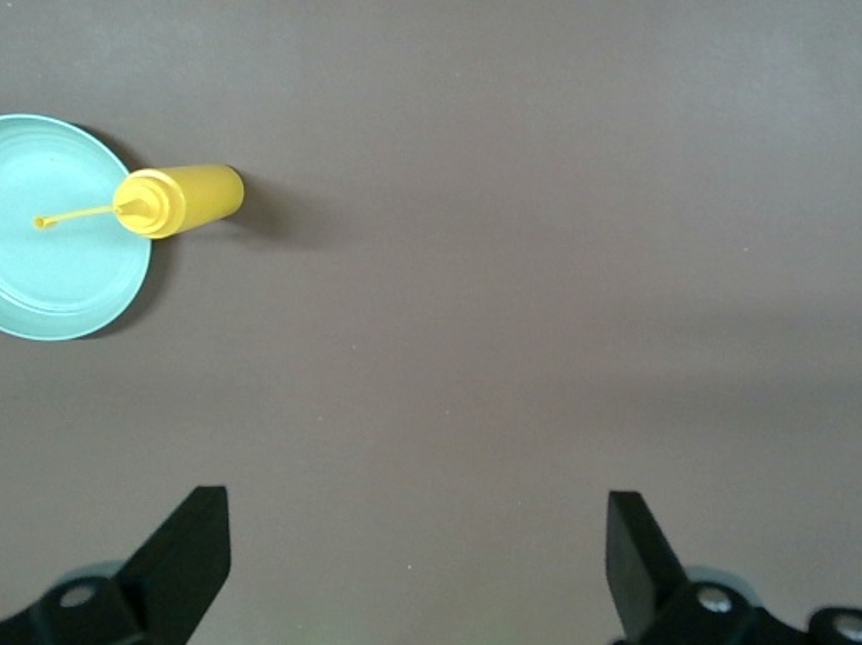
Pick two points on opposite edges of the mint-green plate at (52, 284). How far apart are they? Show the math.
Actual size: about 19.7 cm
Edges: (40, 117), (40, 339)
Size in the image = 339 - 117 = 222 px
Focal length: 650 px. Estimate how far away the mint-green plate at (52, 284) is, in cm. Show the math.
Depth = focal length * actual size / size in the image = 650 * 19.7 / 222 = 57.7 cm
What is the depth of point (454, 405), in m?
0.611
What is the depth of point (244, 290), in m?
0.590
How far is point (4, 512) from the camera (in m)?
0.635
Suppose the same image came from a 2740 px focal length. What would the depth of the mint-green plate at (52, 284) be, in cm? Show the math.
Depth = focal length * actual size / size in the image = 2740 * 19.7 / 222 = 243.1 cm
